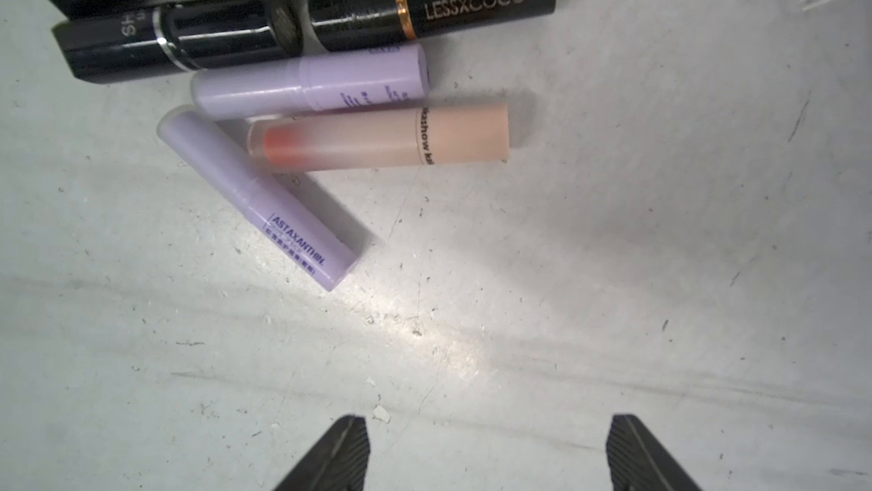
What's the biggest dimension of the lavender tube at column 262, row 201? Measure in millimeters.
84
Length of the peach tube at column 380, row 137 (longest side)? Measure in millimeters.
95
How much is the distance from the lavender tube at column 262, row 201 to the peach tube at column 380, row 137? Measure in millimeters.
50
